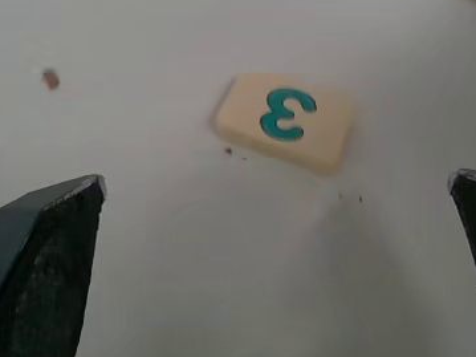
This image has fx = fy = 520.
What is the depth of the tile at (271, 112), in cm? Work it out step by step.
True span ~ 3.7 cm
Endpoints: (225, 97), (347, 138)
Span in the image = sqrt((347 - 225)**2 + (138 - 97)**2) = 129 px
Depth = focal length * true span / span in the image = 520 * 3.7 / 129 = 14.9 cm
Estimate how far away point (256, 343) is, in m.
0.106
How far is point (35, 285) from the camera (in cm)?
6.8
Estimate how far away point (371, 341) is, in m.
0.108
